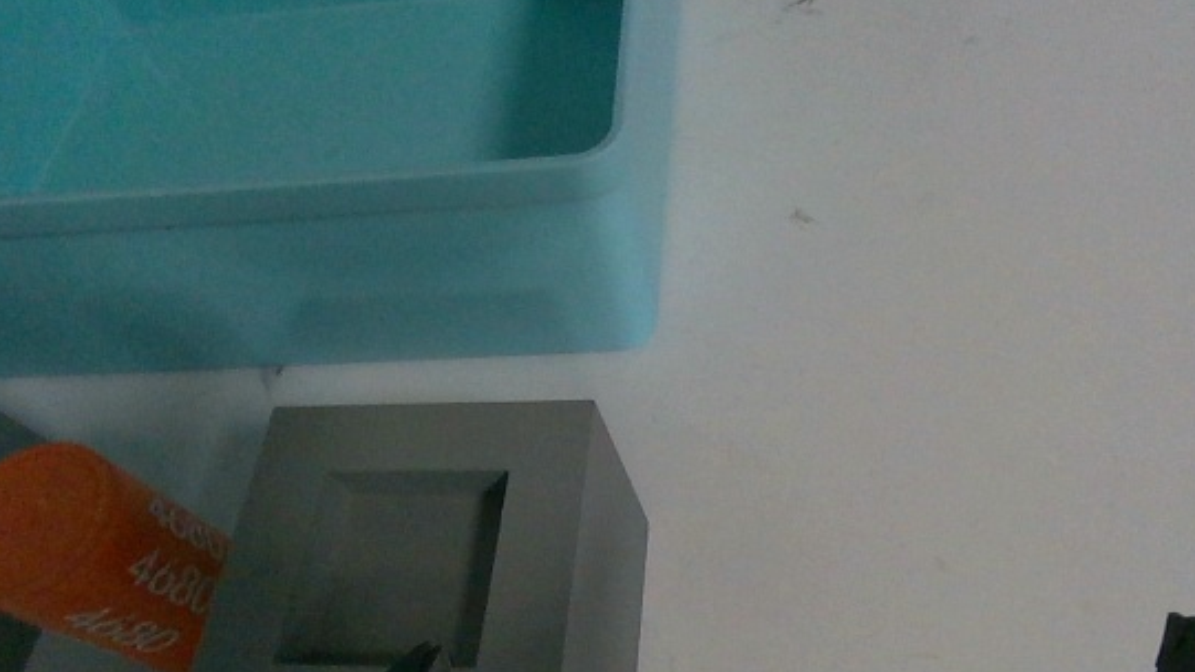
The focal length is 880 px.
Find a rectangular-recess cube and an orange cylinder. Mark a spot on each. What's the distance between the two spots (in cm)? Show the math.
Rectangular-recess cube: pixel (478, 531), depth: about 22.4 cm
Orange cylinder: pixel (104, 564), depth: about 22.7 cm
Difference in the image plane: about 9.9 cm
Depth difference = 22.7 - 22.4 = 0.3 cm
Total distance = sqrt(difference in the image plane^2 + depth difference^2) = sqrt(9.9^2 + 0.3^2) = 9.9 cm
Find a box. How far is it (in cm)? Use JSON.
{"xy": [290, 135], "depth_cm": 40.3}
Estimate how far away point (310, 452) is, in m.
0.226
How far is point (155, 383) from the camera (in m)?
0.347
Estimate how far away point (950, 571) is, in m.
0.277
